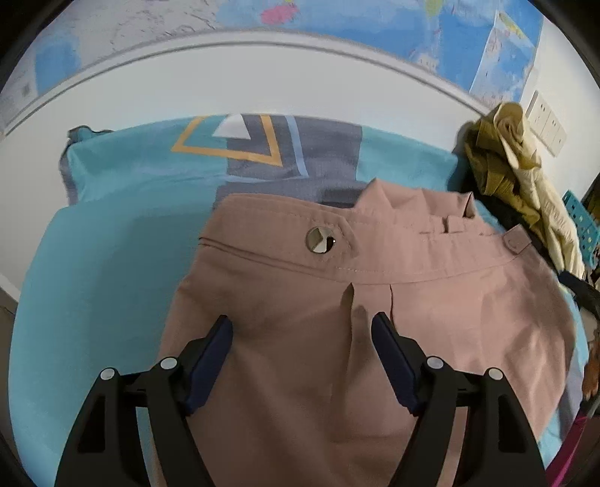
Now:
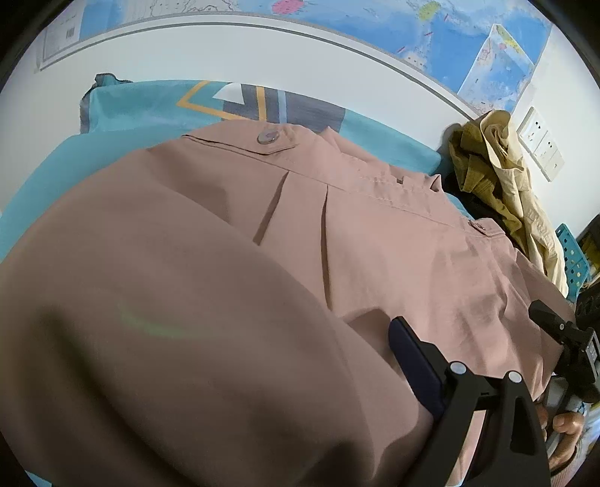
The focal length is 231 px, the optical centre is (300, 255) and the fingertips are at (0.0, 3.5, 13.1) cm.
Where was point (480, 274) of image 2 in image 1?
[517, 306]
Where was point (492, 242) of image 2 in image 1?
[522, 261]
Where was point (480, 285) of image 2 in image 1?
[519, 317]
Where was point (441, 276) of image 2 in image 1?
[490, 324]
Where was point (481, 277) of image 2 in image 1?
[517, 309]
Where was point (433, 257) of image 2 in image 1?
[481, 305]
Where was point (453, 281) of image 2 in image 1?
[499, 324]
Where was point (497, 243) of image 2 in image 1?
[526, 260]
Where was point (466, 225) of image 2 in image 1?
[501, 249]
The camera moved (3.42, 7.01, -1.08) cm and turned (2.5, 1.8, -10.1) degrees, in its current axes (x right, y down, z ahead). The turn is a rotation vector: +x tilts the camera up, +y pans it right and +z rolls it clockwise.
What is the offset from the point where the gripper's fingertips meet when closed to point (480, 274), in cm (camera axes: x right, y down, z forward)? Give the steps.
Same point in image 1: (517, 306)
Lens distortion: too large to triangulate
Estimated depth: about 15.9 cm
Right of the camera: about 16.1 cm
Down from the camera: about 1.7 cm
Offset = (right, down, depth) - fingertips = (16.1, 1.7, 15.9) - (0.0, 3.5, 13.1) = (16.1, -1.8, 2.8) cm
Between the fingers? no
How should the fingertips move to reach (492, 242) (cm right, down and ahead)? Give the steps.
Same point in image 1: (522, 261)
Lens distortion: too large to triangulate
Estimated depth: about 19.0 cm
Right of the camera: about 21.3 cm
Down from the camera: about -1.4 cm
Offset = (right, down, depth) - fingertips = (21.3, -1.4, 19.0) - (0.0, 3.5, 13.1) = (21.3, -4.9, 5.9) cm
Between the fingers? no
